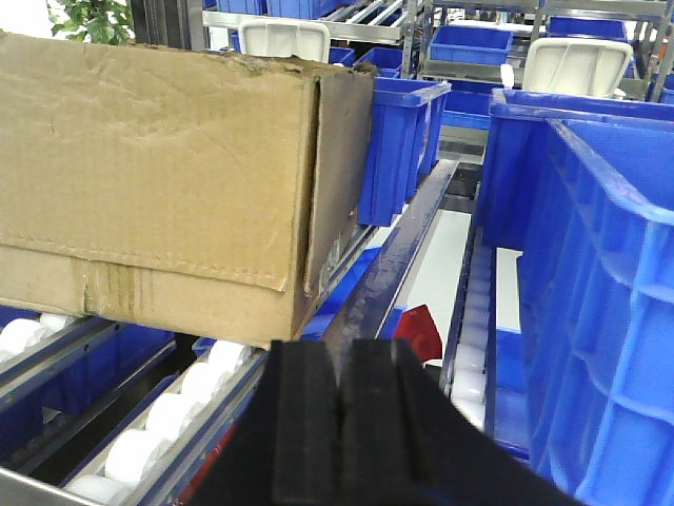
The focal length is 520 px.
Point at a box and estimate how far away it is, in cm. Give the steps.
Pixel: (178, 178)
Edges: (159, 327), (188, 51)
Size in the image = √((188 - 159)² + (327 - 51)²) = 278 px
Real size ≈ 20.5 cm
Distance = focal length × real size / size in the image = 520 × 20.5 / 278 = 38.3 cm
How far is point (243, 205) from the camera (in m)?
0.356
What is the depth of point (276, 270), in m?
0.368
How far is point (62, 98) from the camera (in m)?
0.354
